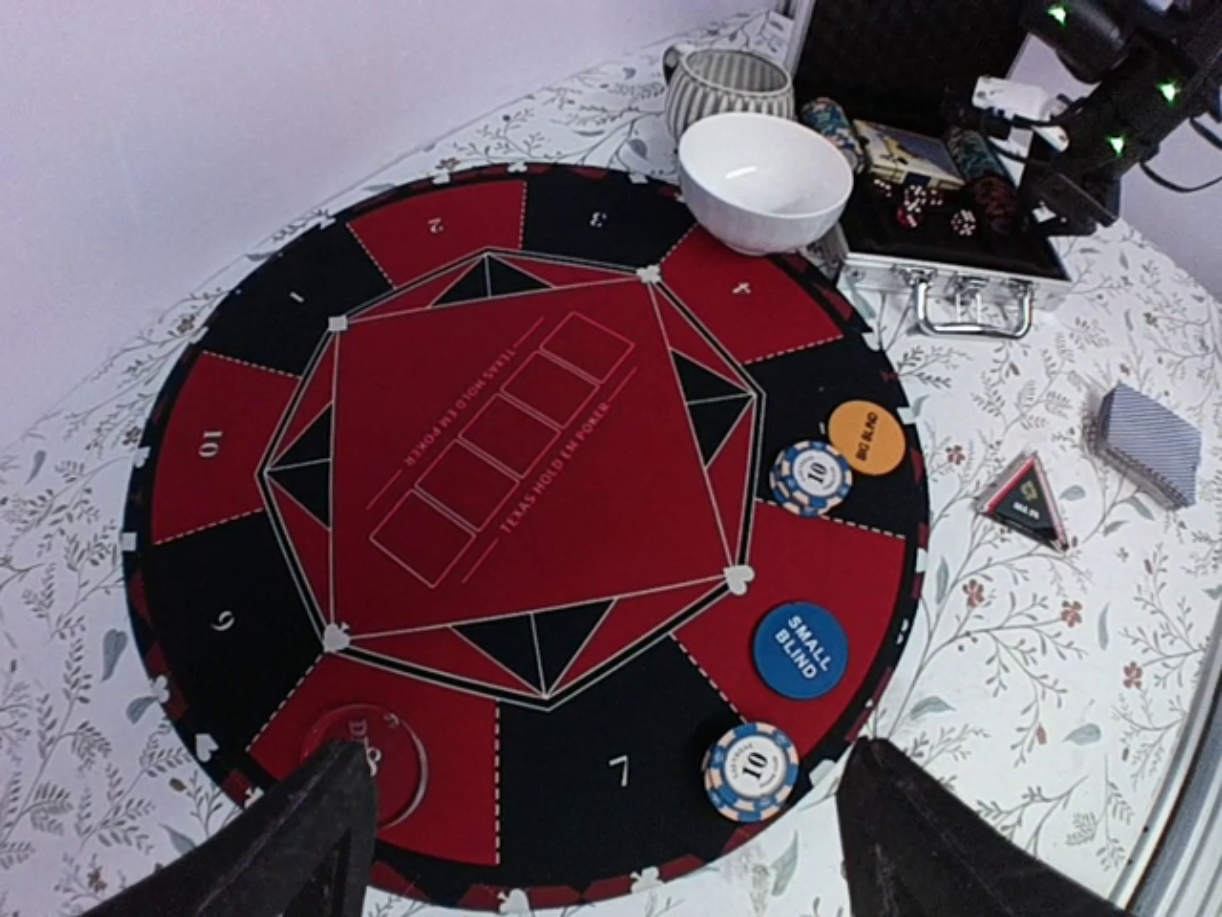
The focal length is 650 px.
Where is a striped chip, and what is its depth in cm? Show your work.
Pixel: (812, 478)
Edge pixels: (781, 451), (835, 505)
Apparent size = √((835 - 781)² + (505 - 451)²) = 76 px
True size ≈ 4.1 cm
Distance = focal length × true size / apparent size = 650 × 4.1 / 76 = 35.1 cm
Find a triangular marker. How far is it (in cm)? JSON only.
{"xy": [1026, 501], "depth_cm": 34.0}
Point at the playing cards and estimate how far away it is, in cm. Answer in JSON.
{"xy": [1146, 444], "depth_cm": 34.1}
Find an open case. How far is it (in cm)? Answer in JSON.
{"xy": [949, 302], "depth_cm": 42.0}
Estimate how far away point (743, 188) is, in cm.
41.9
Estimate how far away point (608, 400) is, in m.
0.367
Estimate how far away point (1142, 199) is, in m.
0.495
